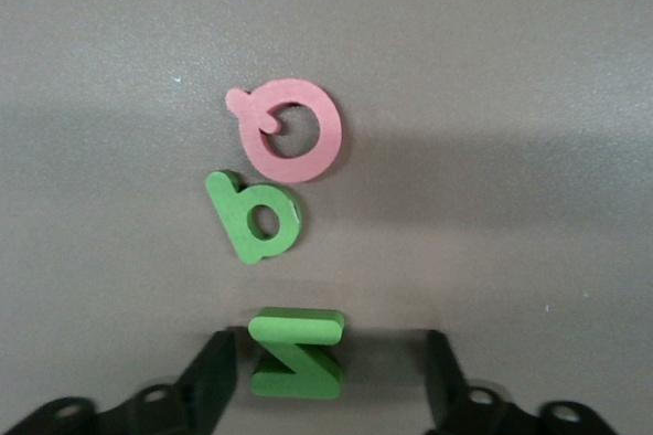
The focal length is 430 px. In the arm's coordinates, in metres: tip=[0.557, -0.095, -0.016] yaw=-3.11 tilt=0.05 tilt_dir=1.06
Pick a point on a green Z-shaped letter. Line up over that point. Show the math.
Green Z-shaped letter: pixel (296, 353)
Where the gripper would land: (329, 365)
Error right in the picture ≈ -0.011 m
Error up in the picture ≈ 0.012 m
Picture right, in the arm's axes = (cos(yaw), sin(yaw)) = (cos(-3.11), sin(-3.11)) = (-1.000, -0.032)
Picture up, in the arm's axes = (-sin(yaw), cos(yaw)) = (0.032, -1.000)
Move = error right × picture right + error up × picture up = -0.011 × (-1.000, -0.032) + 0.012 × (0.032, -1.000) = (0.011, -0.012) m
Goal = tip + move = (0.557, -0.095) + (0.011, -0.012) = (0.568, -0.107) m
Distance to move = √(0.011² + (-0.012)²) = 0.016 m
Lined up to begin with (within 0.02 m)? 0.016 < 0.02, so yes
